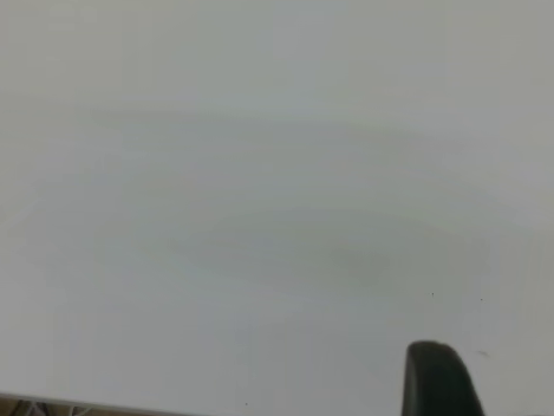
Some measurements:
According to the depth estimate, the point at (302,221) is 20.5 inches from the camera.
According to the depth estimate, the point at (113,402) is 18.3 inches from the camera.
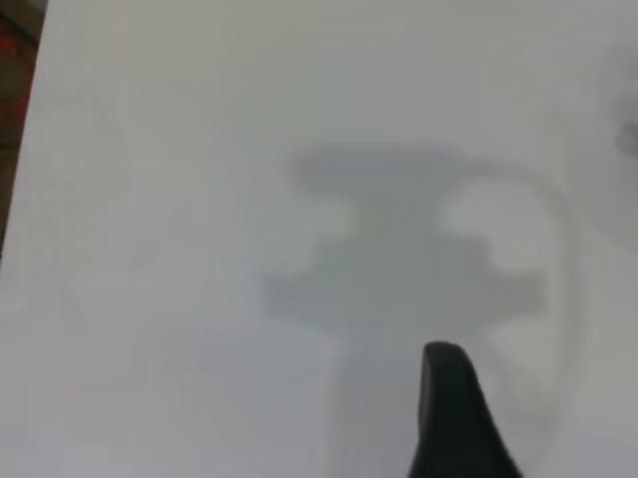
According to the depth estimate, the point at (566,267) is 14.4 inches from the camera.
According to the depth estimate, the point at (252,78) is 15.5 inches from the camera.
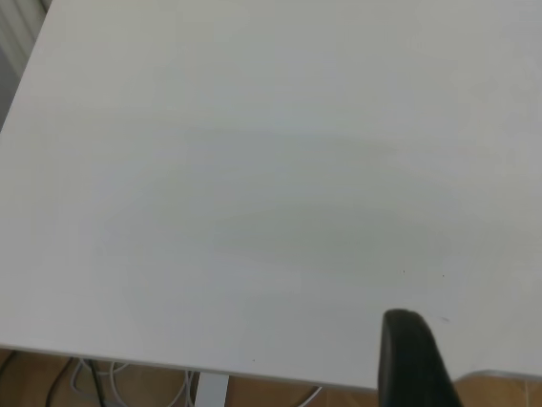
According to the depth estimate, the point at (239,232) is 20.2 inches from the camera.
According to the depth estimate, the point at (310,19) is 24.6 inches from the camera.
